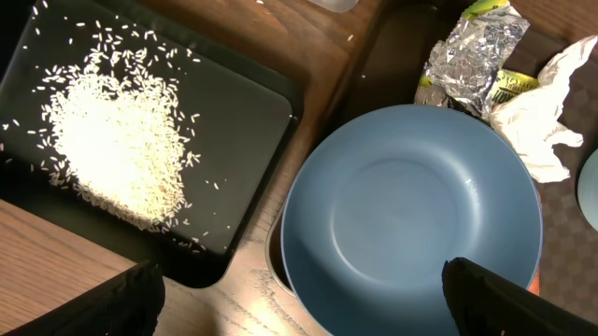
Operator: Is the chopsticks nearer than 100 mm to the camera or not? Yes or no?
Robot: not visible
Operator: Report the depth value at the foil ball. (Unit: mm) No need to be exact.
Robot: approximately 237 mm
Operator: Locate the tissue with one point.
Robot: [543, 122]
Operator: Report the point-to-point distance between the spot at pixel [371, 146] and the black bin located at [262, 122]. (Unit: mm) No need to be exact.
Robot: approximately 99 mm
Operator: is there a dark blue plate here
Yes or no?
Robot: yes
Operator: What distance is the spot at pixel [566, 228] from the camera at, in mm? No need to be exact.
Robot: approximately 282 mm
